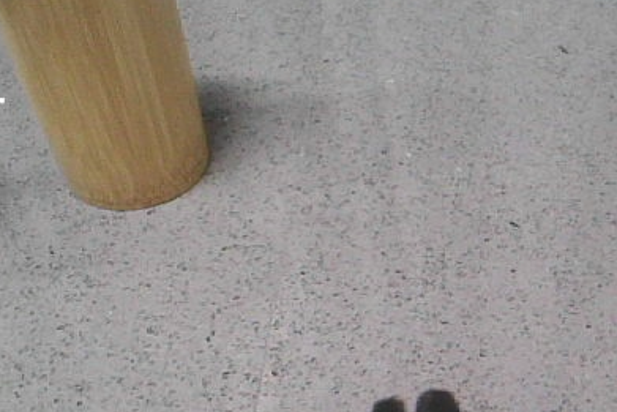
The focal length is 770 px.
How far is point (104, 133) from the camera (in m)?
0.380
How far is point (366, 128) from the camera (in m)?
0.477
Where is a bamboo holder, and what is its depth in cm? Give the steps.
Position in the image: (60, 22)
Edge pixels: (27, 90), (179, 23)
Apparent size = sqrt((179 - 27)^2 + (90 - 23)^2) = 166 px
Actual size: about 7.7 cm
Depth = focal length * actual size / apparent size = 770 * 7.7 / 166 = 35.7 cm
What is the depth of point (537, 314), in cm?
38.0
